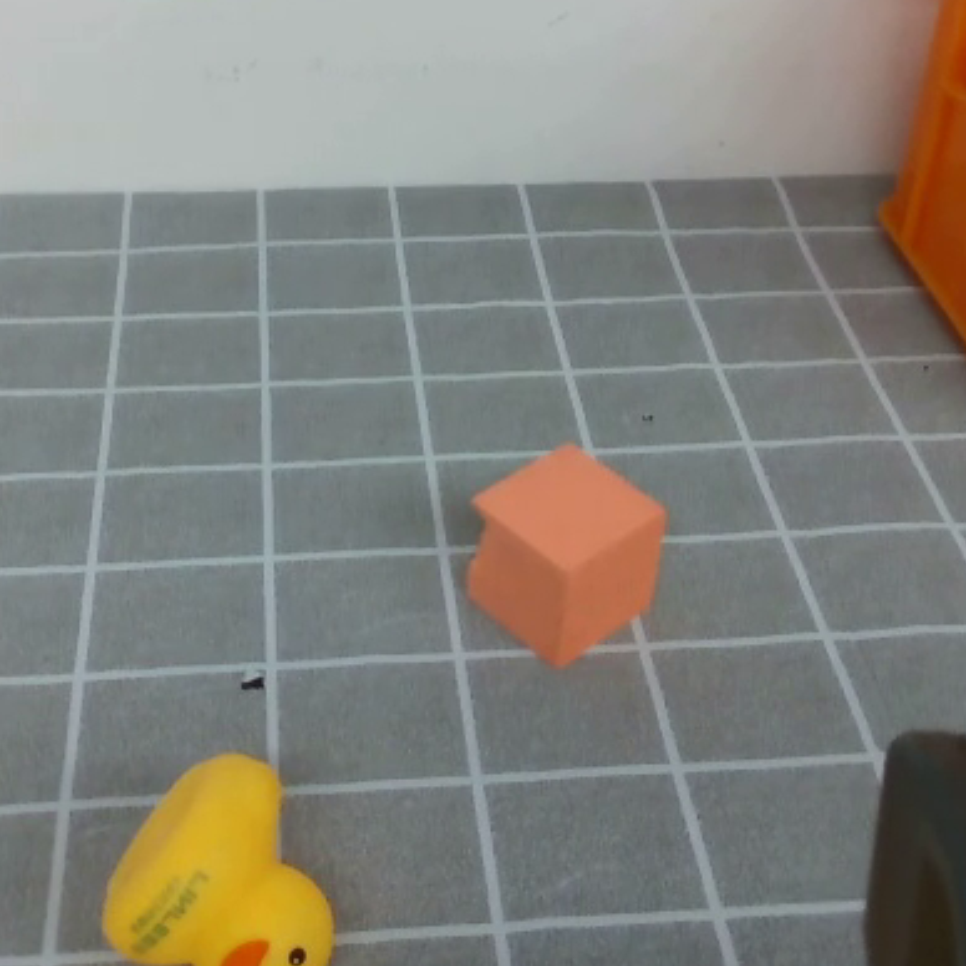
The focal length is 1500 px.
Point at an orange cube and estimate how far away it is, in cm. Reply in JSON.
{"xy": [568, 558], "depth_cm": 38.4}
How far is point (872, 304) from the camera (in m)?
0.542
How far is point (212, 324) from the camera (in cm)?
52.6
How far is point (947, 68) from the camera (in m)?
0.509
